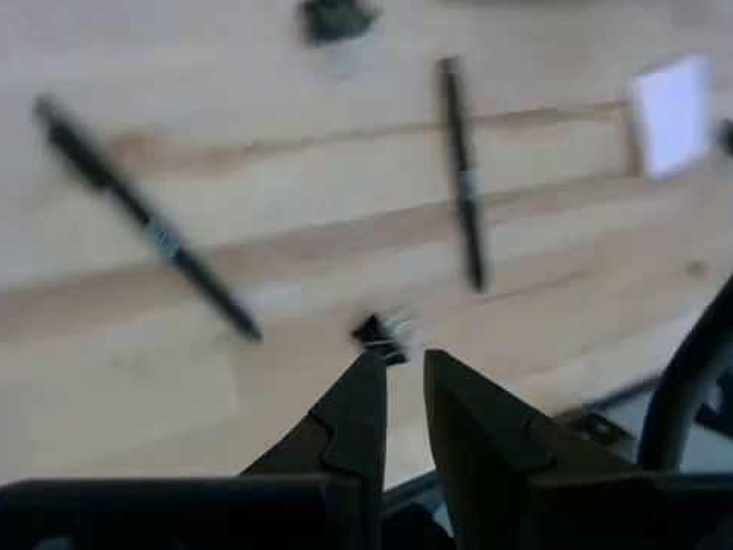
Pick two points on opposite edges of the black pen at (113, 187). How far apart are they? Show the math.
True size ≈ 14.7 cm
Opposite edges: (35, 103), (256, 340)
Size in pixels = √((256 - 35)² + (340 - 103)²) = 324 px
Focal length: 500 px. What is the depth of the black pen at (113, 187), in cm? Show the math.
Depth = focal length · true size / size in pixels = 500 · 14.7 / 324 = 22.7 cm
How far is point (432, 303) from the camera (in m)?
0.314
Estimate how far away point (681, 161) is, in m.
0.381
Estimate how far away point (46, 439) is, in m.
0.234
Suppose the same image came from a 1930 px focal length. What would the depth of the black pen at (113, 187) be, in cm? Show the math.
Depth = focal length · true size / size in pixels = 1930 · 14.7 / 324 = 87.6 cm
